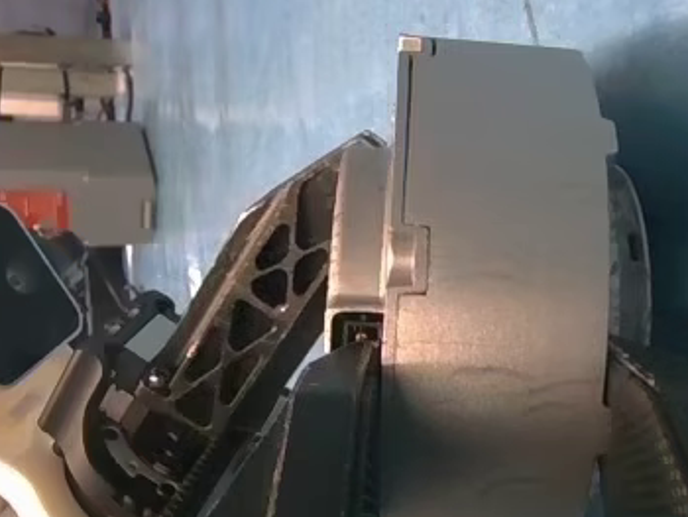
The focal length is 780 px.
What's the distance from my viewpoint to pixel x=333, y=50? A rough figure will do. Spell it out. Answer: Two hundred seventy-seven millimetres
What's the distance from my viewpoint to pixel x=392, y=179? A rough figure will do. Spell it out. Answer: Ninety-one millimetres
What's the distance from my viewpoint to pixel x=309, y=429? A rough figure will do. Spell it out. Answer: Seventy-three millimetres
